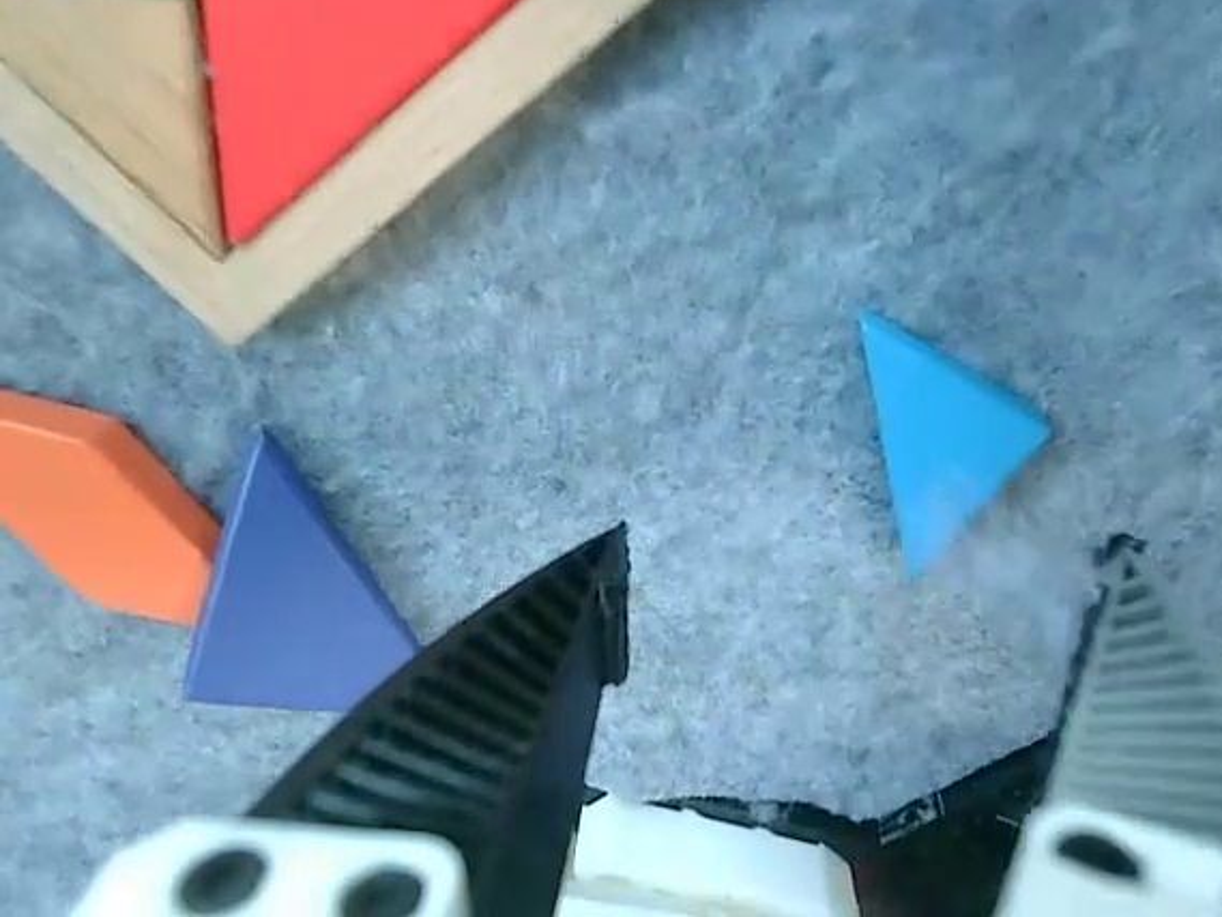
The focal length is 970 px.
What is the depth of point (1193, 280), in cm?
13.9
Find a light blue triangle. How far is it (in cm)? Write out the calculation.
Location: (943, 432)
Opposite edges: (882, 444), (1044, 415)
Size in pixels = sqrt((1044 - 882)^2 + (444 - 415)^2) = 165 px
True size ≈ 2.5 cm
Distance = focal length * true size / size in pixels = 970 * 2.5 / 165 = 14.7 cm
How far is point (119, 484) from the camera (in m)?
0.156
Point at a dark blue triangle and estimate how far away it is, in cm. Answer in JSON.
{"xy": [291, 585], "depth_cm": 16.3}
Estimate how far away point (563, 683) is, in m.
0.099
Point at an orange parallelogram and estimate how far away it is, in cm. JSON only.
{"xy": [86, 501], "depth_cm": 15.7}
